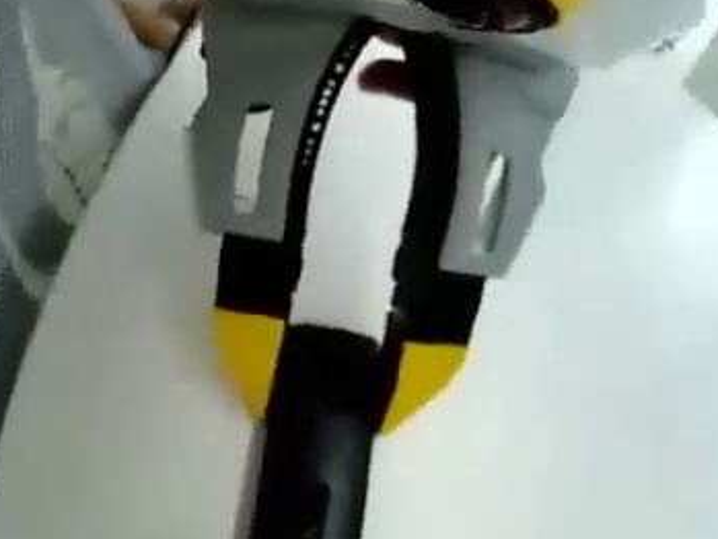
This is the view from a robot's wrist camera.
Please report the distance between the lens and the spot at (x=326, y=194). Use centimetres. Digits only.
21
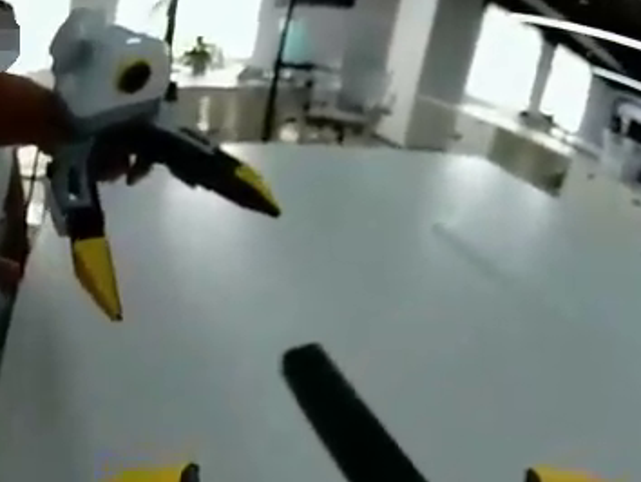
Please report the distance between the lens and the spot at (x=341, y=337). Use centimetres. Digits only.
33
